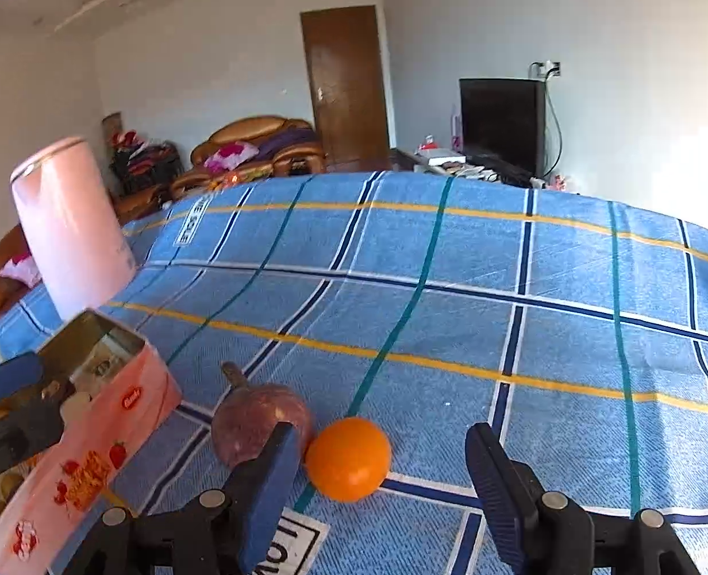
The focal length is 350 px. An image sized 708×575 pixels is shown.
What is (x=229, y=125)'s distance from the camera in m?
3.450

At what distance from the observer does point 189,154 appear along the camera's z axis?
3.730 meters

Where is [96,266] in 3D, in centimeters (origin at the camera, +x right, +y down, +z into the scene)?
(-31.7, -3.9, 35.0)

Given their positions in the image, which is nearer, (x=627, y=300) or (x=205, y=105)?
(x=627, y=300)

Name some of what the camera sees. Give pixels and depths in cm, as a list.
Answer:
- orange [349, 458]: 13.1 cm
- brown-purple passion fruit [256, 425]: 13.3 cm
- whole table [434, 299]: 25.6 cm

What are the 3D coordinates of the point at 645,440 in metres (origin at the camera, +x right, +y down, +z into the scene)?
(0.152, 0.074, 0.124)

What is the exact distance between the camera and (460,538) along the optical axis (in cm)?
11.3

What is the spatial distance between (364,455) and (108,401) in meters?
0.147

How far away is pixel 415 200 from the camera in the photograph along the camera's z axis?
0.314m

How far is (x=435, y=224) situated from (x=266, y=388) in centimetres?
20.7

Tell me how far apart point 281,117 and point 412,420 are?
4094mm

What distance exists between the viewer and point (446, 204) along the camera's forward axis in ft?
0.987

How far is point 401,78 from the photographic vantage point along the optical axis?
3.354 meters

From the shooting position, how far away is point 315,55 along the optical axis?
3.525m

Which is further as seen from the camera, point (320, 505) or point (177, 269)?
point (177, 269)

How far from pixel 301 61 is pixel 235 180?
1.937 m

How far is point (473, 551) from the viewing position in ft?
0.350

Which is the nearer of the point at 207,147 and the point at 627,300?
the point at 627,300
